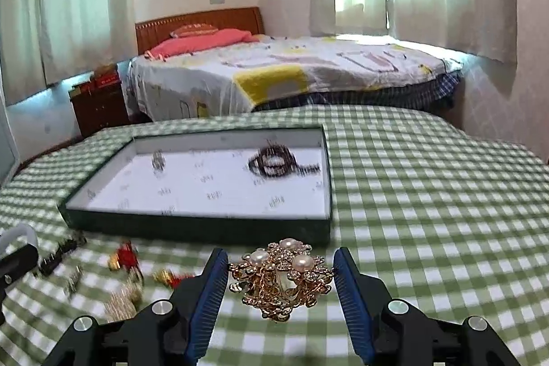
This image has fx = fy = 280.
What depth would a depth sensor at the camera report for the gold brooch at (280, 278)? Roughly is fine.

Estimated at 11 centimeters.

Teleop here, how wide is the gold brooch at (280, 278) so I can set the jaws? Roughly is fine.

Around 4 centimeters, I'd say.

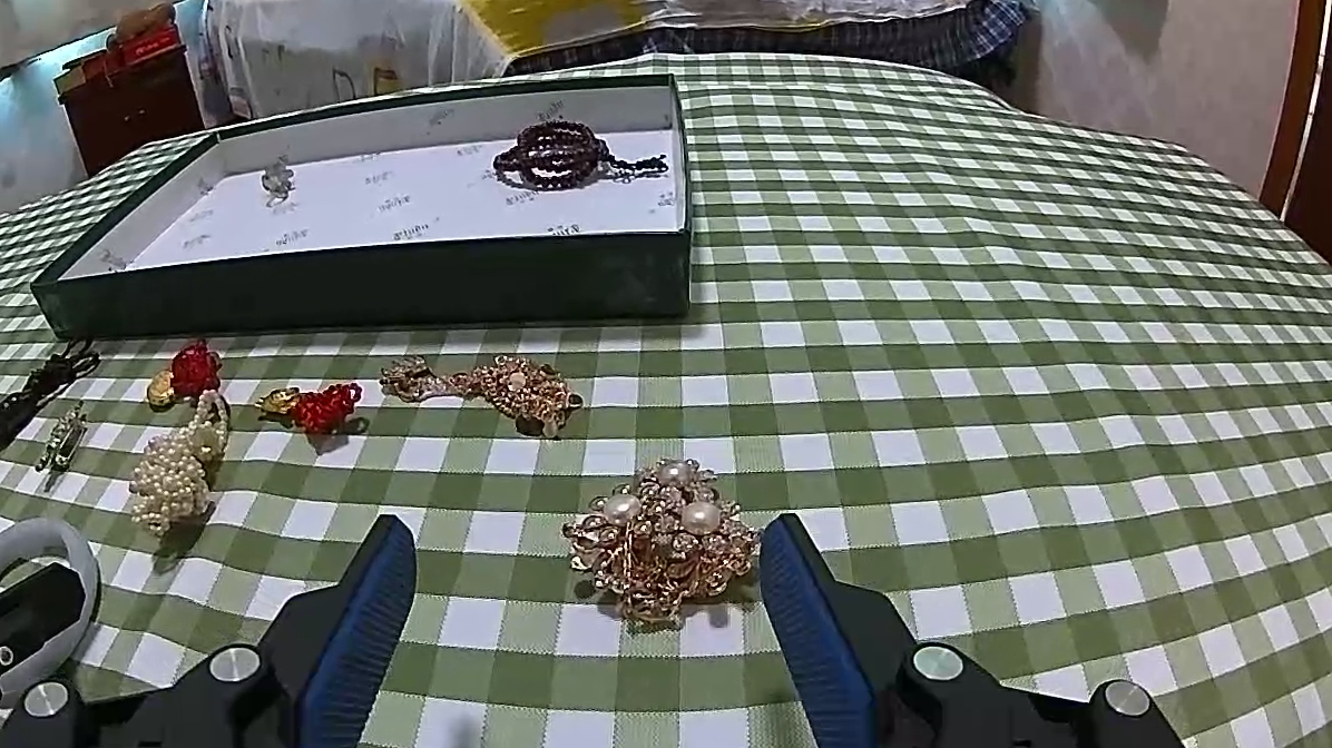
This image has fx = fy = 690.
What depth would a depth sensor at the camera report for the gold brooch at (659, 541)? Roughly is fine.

Estimated at 16 centimeters.

